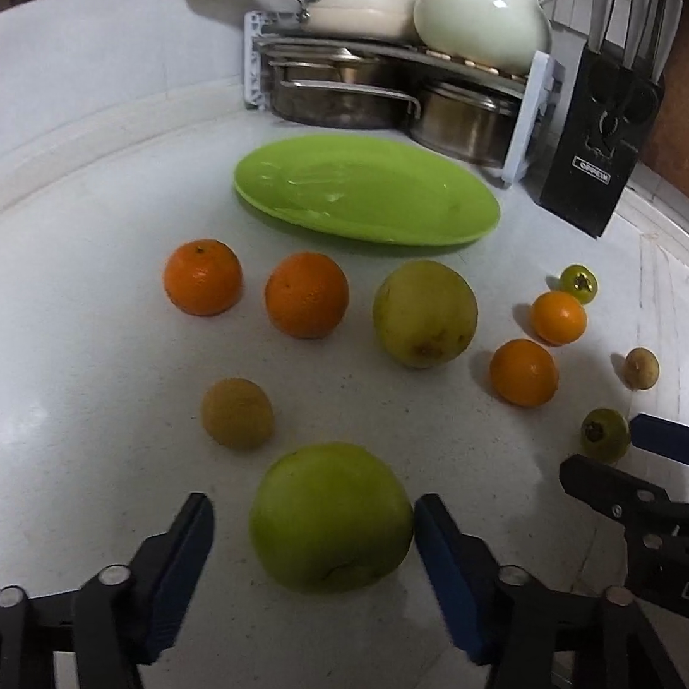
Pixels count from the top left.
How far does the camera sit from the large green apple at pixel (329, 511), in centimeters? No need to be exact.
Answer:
Approximately 10 cm.
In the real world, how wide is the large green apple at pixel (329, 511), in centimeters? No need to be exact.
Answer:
About 5 cm, judging by the image.
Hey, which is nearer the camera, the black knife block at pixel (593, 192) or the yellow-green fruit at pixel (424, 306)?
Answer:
That's the yellow-green fruit.
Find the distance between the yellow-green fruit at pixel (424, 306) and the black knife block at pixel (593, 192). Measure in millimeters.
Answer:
323 mm or so.
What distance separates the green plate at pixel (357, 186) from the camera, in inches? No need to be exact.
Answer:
12 in, roughly.
